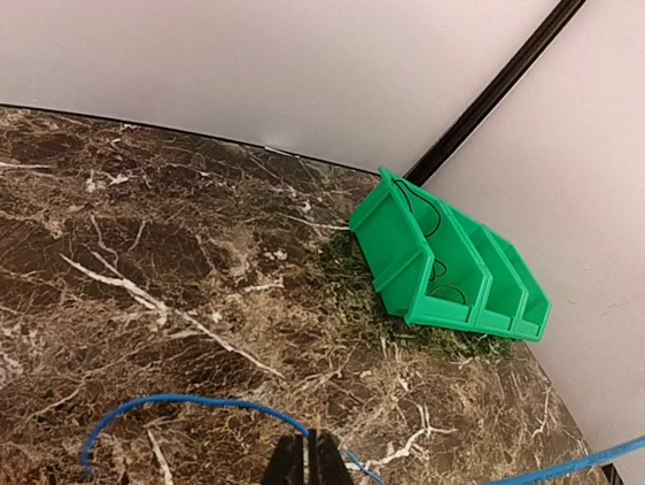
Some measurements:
the surface at column 582, row 375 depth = 598 millimetres
the surface at column 404, row 270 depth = 389 millimetres
the surface at column 616, row 99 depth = 557 millimetres
the surface at column 613, row 247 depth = 574 millimetres
